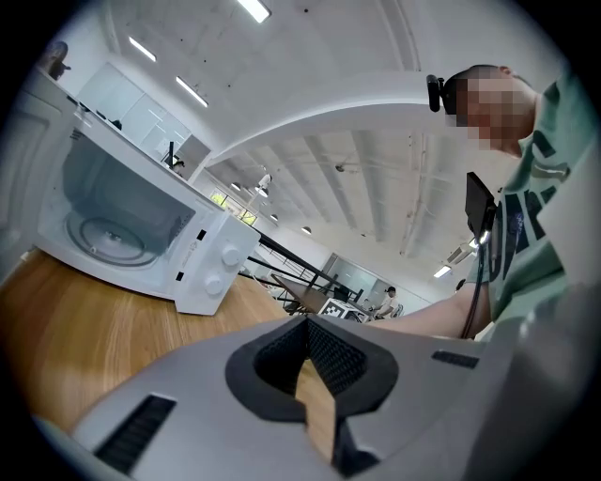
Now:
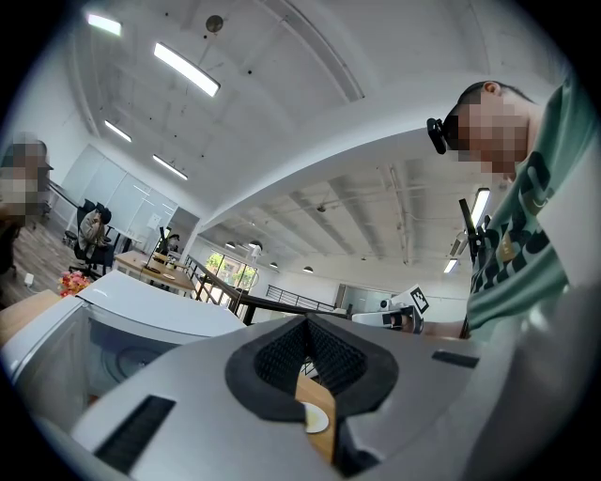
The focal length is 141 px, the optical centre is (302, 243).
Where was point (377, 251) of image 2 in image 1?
[379, 232]
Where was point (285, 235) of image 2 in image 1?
[294, 189]
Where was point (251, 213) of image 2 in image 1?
[265, 157]
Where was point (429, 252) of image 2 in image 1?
[427, 251]
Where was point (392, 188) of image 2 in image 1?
[417, 171]
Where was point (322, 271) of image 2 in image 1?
[320, 236]
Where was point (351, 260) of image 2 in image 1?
[351, 234]
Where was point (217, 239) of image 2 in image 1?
[223, 177]
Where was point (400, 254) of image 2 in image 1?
[399, 243]
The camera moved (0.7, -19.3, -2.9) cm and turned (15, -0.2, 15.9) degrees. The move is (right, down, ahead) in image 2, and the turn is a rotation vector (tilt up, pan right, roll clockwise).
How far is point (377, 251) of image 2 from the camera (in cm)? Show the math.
Match in image 1: (379, 232)
Lens distortion: small
Corrected for the turn = (379, 232) rotated by (-15, 0.2, -15.9) degrees = (378, 248)
Disparity in y = 248 - 251 = -3 px, too small to triangulate
Depth ≈ 549.1 cm
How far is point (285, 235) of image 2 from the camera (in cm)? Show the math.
Match in image 1: (294, 189)
Lens distortion: small
Corrected for the turn = (294, 189) rotated by (-15, 0.2, -15.9) degrees = (286, 232)
Disparity in y = 232 - 235 = -3 px, too small to triangulate
Depth ≈ 649.3 cm
